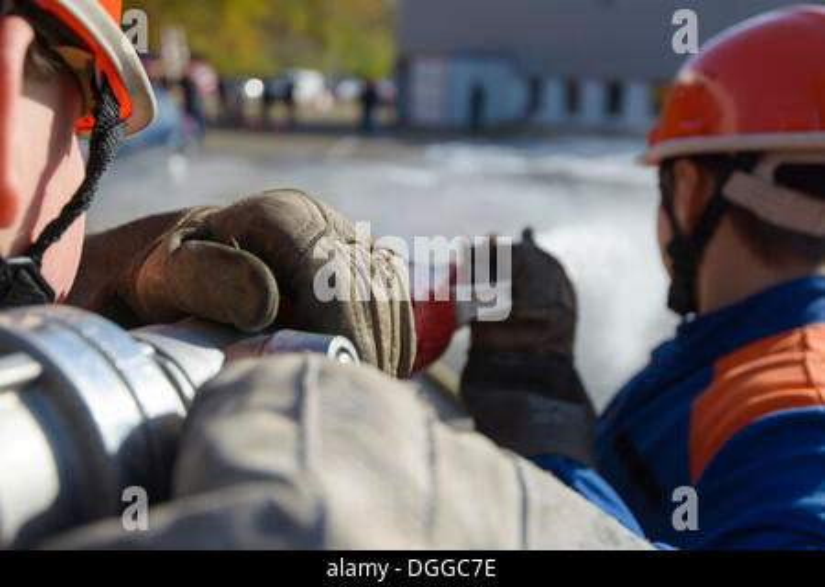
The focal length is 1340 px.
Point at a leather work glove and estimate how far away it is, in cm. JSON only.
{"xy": [255, 276], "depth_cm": 84.2}
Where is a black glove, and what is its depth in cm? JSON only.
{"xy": [532, 367], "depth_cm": 114.7}
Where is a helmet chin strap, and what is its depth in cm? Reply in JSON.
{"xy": [692, 243], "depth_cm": 129.5}
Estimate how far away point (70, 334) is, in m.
0.73
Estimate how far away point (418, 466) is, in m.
0.70
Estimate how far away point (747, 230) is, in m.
1.25
